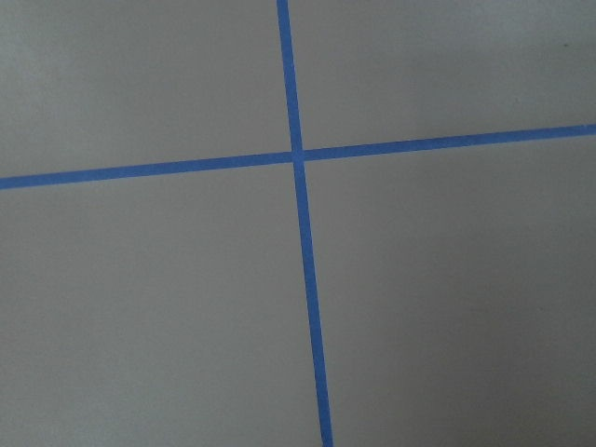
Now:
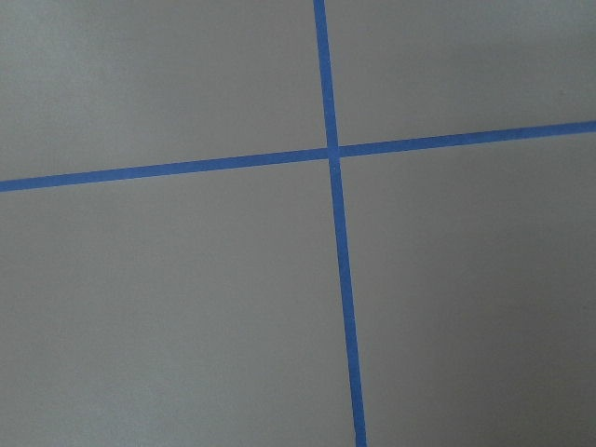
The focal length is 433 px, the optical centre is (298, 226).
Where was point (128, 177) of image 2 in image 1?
[82, 180]
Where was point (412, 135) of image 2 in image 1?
[375, 140]
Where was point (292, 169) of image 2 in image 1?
[256, 173]
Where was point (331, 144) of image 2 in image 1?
[296, 148]
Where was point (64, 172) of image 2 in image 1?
[13, 175]
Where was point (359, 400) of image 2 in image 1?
[325, 407]
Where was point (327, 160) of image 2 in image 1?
[291, 164]
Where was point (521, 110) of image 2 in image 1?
[479, 117]
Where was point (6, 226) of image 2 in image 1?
out of view
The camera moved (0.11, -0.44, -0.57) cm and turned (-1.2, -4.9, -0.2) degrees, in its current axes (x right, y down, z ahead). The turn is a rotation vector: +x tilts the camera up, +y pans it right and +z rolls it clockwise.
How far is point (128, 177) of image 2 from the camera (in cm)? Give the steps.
In image 1: (82, 180)
Lens distortion: small
With the camera's turn undone = (82, 180) rotated by (1.2, 4.9, 0.2) degrees = (126, 172)
Shift in y = 172 - 177 = -5 px, too small to triangulate
Depth by eye ≈ 39.9 cm
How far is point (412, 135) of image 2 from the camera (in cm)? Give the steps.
In image 1: (375, 140)
Lens distortion: small
With the camera's turn undone = (375, 140) rotated by (1.2, 4.9, 0.2) degrees = (415, 129)
Shift in y = 129 - 135 = -6 px, too small to triangulate
Depth by eye ≈ 38.8 cm
